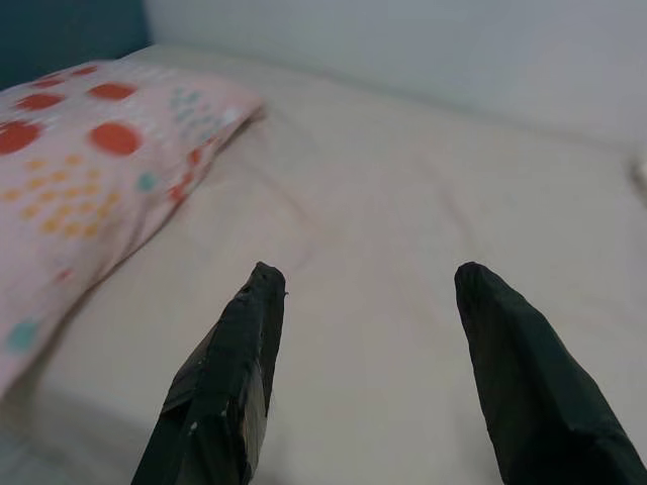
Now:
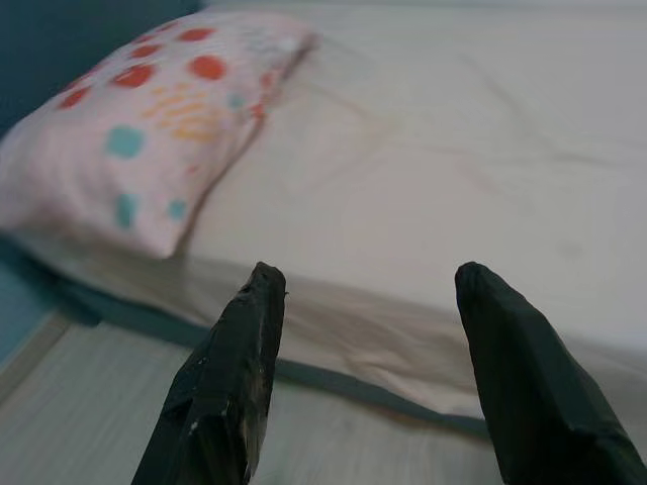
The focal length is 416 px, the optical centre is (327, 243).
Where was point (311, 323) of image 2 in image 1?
out of view
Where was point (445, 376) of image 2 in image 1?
out of view
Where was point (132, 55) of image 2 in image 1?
[22, 103]
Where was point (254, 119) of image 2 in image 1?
[169, 203]
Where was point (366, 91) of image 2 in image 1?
[309, 183]
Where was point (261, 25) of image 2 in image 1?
[199, 91]
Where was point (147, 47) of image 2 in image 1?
[44, 97]
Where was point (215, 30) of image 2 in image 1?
[140, 90]
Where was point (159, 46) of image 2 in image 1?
[60, 99]
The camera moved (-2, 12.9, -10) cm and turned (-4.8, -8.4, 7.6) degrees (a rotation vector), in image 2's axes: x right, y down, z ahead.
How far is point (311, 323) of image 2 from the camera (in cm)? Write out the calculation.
Match in image 1: out of view, so can't triangulate
Depth by eye: about 57.8 cm
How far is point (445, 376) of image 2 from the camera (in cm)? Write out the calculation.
Match in image 1: out of view, so can't triangulate
Depth by eye: about 55.1 cm
